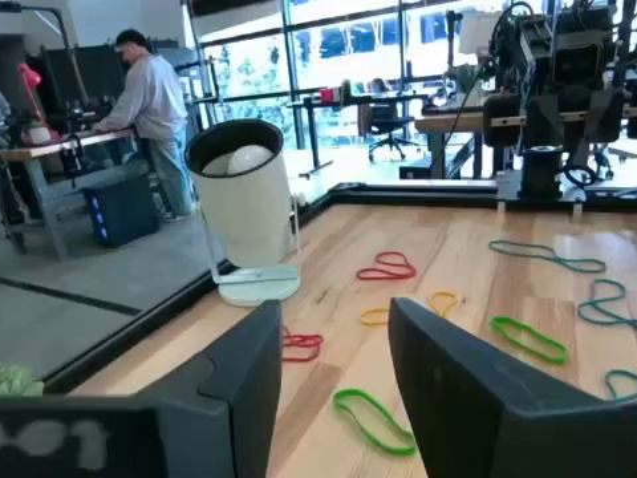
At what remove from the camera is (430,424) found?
8.3 centimetres

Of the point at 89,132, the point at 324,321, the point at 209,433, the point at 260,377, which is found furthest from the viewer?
the point at 89,132

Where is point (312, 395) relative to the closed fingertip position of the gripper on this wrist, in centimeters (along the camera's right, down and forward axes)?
(-1.0, 10.8, 24.3)

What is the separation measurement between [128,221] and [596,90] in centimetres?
335.5

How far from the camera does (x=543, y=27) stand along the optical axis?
59.9 centimetres

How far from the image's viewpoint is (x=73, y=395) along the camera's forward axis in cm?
38.0

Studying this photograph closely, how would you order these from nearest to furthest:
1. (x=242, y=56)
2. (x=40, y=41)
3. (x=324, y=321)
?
1. (x=324, y=321)
2. (x=40, y=41)
3. (x=242, y=56)

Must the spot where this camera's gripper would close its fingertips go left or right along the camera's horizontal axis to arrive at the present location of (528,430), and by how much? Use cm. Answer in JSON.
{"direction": "right", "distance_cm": 2.1}

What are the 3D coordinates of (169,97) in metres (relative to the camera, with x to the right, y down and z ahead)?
(-1.056, -0.999, 2.997)

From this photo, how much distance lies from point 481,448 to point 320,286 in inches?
18.60

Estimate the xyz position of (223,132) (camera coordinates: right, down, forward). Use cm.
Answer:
(-11.0, -12.3, 49.3)

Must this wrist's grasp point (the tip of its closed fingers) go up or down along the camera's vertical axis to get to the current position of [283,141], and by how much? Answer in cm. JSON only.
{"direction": "up", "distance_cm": 12.5}

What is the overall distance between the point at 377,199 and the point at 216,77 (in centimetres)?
428.7

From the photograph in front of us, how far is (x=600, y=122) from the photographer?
0.482m

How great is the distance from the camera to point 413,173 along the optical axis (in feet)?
9.175

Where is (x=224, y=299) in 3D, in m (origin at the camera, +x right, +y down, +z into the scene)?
(-0.114, 0.073, 0.518)

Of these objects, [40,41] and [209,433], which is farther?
[40,41]

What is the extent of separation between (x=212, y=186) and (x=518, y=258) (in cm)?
38.7

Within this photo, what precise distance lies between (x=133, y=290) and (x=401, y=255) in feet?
7.586

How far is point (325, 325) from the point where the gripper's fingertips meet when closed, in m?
0.347

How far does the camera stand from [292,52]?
4236 mm

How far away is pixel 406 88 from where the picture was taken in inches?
151.47

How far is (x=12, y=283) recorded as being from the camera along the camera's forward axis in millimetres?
2817

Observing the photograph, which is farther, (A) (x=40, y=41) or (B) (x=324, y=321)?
(A) (x=40, y=41)

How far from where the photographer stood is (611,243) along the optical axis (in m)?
0.563

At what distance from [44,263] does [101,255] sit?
0.416 m

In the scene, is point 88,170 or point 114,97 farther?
point 114,97
